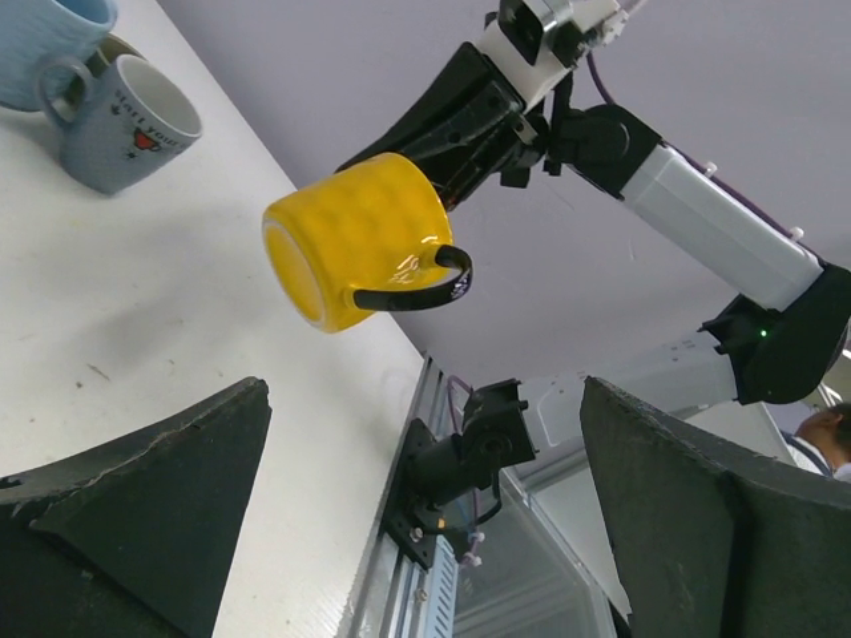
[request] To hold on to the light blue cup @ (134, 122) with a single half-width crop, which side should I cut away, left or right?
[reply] right
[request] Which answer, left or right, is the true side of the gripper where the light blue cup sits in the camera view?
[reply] left
